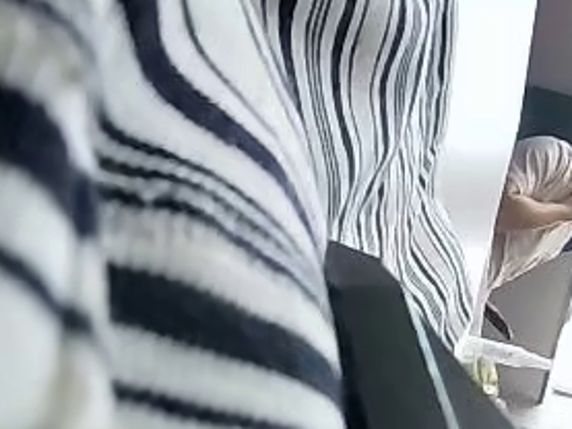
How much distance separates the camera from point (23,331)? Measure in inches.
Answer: 2
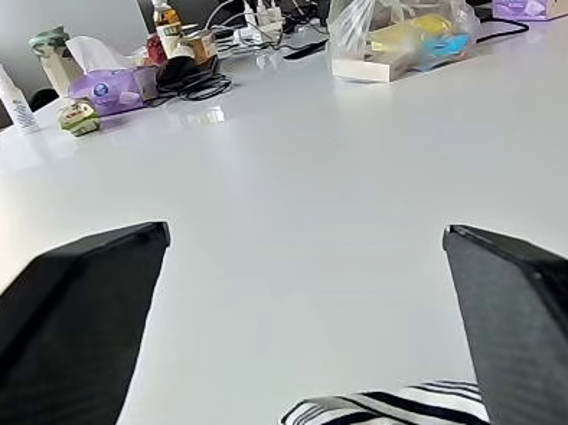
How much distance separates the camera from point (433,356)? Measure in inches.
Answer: 7
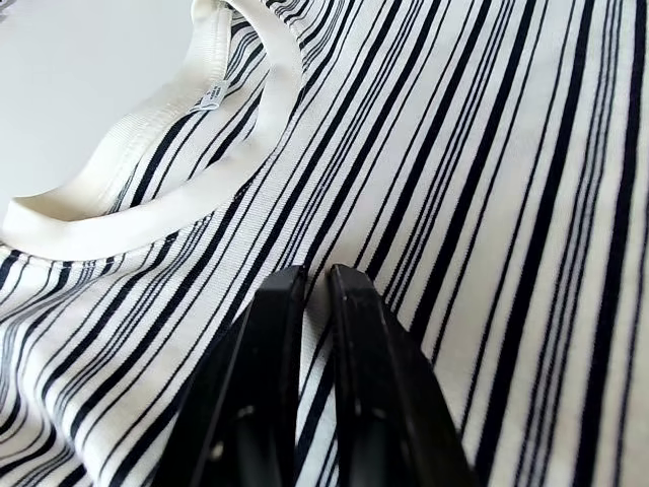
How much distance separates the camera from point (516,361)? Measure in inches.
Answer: 3
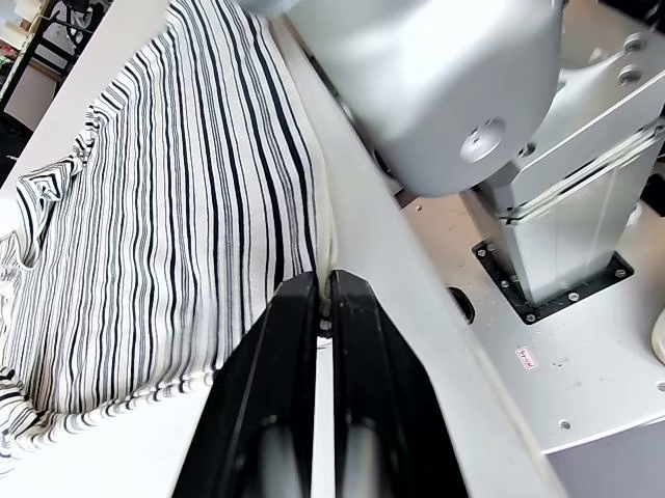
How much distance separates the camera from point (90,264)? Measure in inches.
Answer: 10
